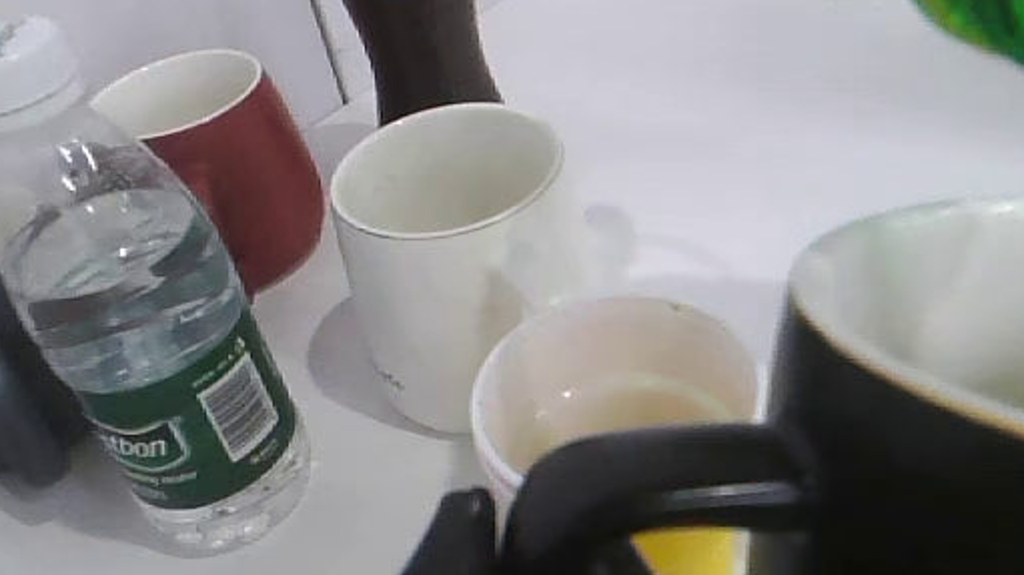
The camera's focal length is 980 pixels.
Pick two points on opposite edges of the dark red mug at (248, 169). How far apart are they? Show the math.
Actual size ≈ 11.4 cm
Edges: (159, 62), (314, 249)
Apparent size = √((314 - 159)² + (249 - 62)²) = 243 px
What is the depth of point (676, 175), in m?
0.464
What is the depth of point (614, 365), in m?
0.283
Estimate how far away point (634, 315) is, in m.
0.276
